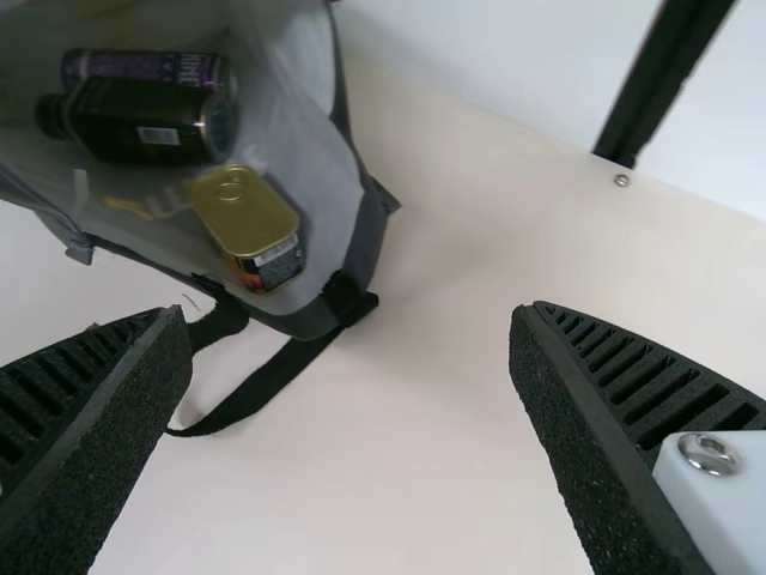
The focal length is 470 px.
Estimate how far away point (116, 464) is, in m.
0.081
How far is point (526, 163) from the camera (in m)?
0.434
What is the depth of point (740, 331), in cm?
34.8
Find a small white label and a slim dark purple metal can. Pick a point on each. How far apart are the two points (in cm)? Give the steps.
Small white label: at (158, 135), depth ≈ 39.0 cm
Slim dark purple metal can: at (138, 68), depth ≈ 40.5 cm
Gap across the image ≈ 6.9 cm
Depth gap = 40.5 − 39.0 = 1.5 cm
Straight-line distance = √(gap across the image² + depth gap²) = √(6.9² + 1.5²) = 7.1 cm
